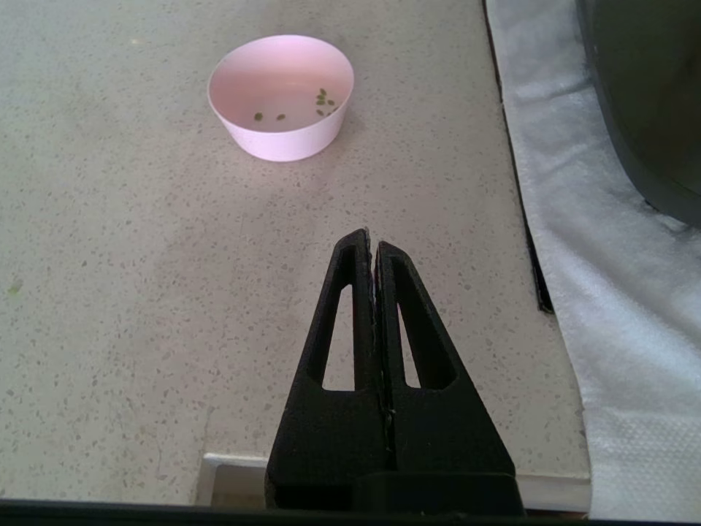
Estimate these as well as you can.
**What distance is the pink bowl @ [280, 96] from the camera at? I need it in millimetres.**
447

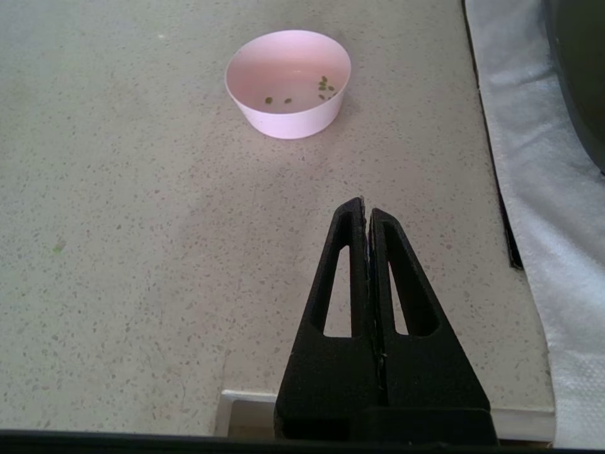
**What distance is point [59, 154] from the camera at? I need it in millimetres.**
434

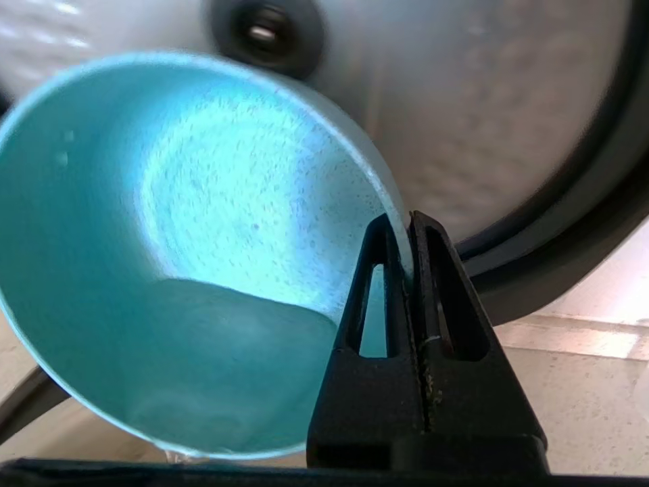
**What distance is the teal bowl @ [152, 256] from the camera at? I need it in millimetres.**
164

